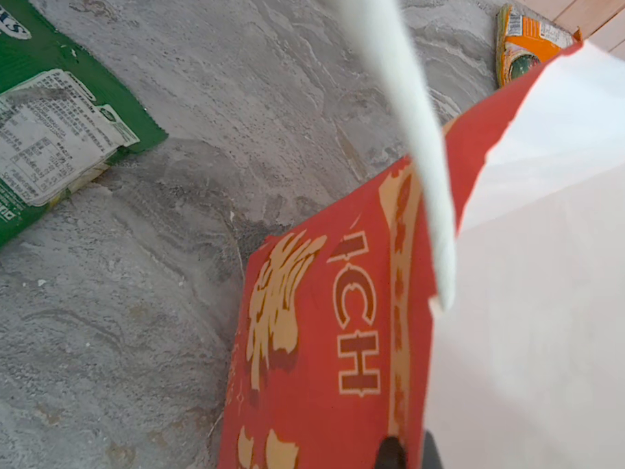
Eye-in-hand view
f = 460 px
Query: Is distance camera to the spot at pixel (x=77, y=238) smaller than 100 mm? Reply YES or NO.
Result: NO
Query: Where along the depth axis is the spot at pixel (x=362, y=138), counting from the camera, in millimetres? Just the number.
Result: 403
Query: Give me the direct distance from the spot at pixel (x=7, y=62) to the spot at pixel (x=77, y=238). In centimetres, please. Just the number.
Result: 10.2
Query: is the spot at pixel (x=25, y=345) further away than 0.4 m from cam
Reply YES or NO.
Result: NO
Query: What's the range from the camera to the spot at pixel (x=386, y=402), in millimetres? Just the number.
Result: 99
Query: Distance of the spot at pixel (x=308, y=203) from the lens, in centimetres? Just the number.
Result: 37.0
